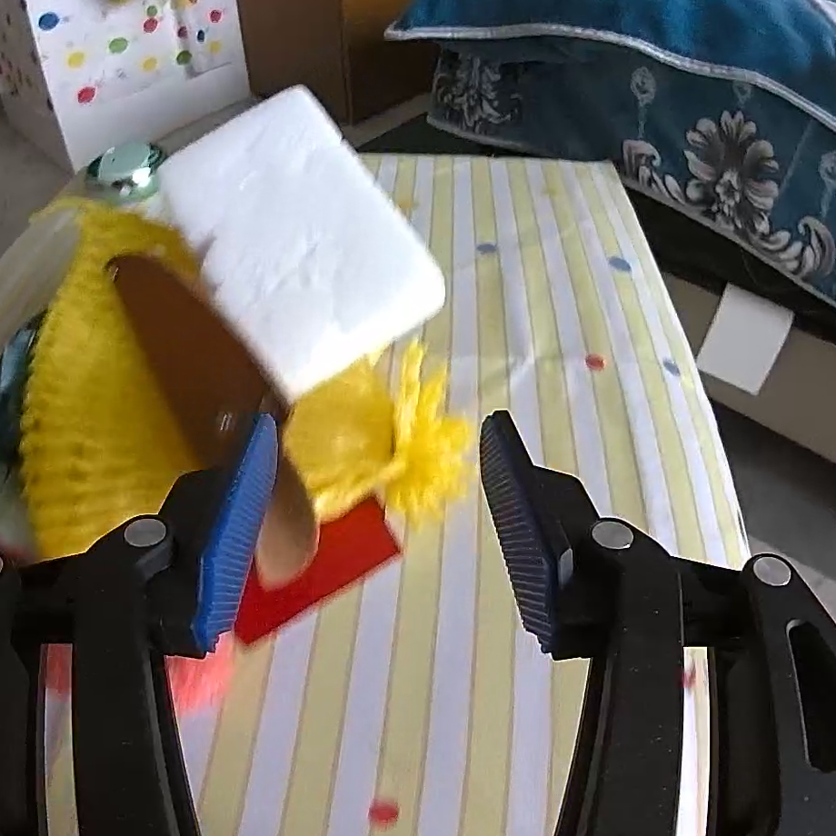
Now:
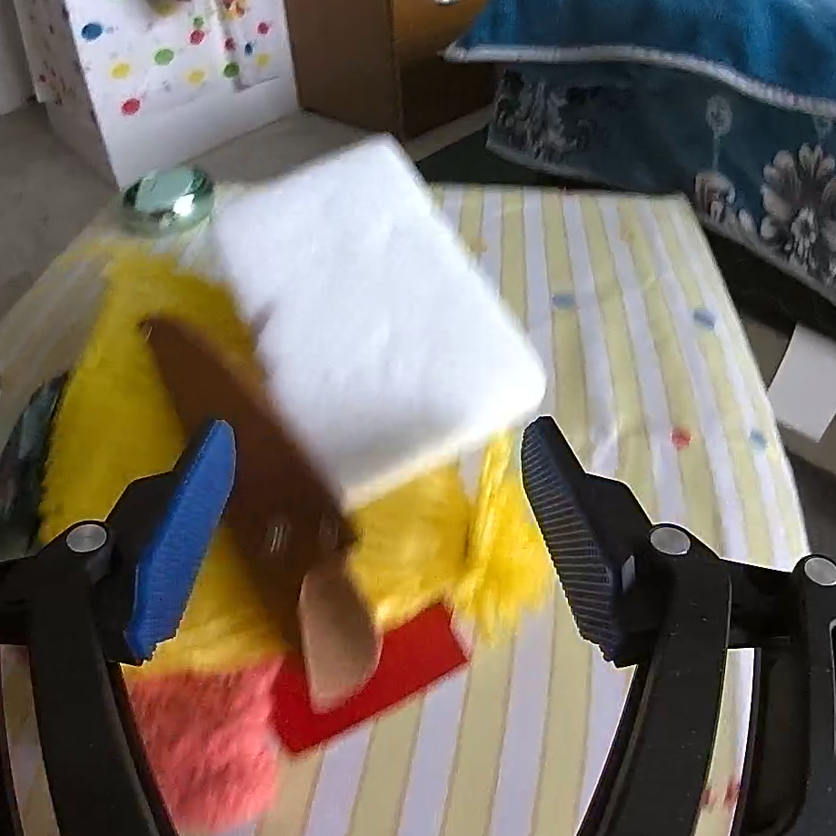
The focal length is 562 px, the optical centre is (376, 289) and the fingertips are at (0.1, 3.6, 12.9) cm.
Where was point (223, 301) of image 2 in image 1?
[176, 238]
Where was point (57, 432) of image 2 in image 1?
[34, 361]
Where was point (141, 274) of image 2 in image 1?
[106, 224]
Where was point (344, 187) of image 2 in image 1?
[268, 127]
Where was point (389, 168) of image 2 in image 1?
[305, 108]
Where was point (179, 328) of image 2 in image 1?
[142, 262]
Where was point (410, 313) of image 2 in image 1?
[324, 228]
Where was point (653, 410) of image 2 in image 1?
[568, 337]
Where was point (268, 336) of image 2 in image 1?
[211, 258]
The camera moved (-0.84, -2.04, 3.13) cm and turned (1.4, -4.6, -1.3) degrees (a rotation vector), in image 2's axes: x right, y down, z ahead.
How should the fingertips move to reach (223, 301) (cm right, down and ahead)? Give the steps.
In image 1: (176, 238)
Lens distortion: small
Without the rotation = (176, 238) rotated by (-1.4, 4.6, 1.3) degrees = (227, 249)
Disparity in y = 249 - 301 = -52 px
Pixels from centre = 249 - 289 = -40 px
Depth = (focal length × move down - pixels from centre × move ahead) / disparity = (562 × (-2.04) - (-40) × 3.13) / (-52) = (-1146.48 - (-125.2)) / (-52) = -1021.28 / (-52) = 19.6 cm
Right of the camera ≈ -5.5 cm
Down from the camera ≈ 0.4 cm
From the fingertips = (right, down, depth) - fingertips = (-5.5, 0.4, 19.6) - (0.1, 3.6, 12.9) = (-5.6, -3.2, 6.7) cm
Would the fingertips close on that exact spot? no
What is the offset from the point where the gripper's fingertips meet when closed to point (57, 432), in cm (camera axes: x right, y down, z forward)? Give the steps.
In image 1: (34, 361)
Lens distortion: too large to triangulate
Depth by eye ≈ 17.5 cm
Right of the camera ≈ -11.6 cm
Down from the camera ≈ 5.2 cm
From the fingertips = (right, down, depth) - fingertips = (-11.6, 5.2, 17.5) - (0.1, 3.6, 12.9) = (-11.7, 1.6, 4.6) cm
Would the fingertips close on that exact spot? no
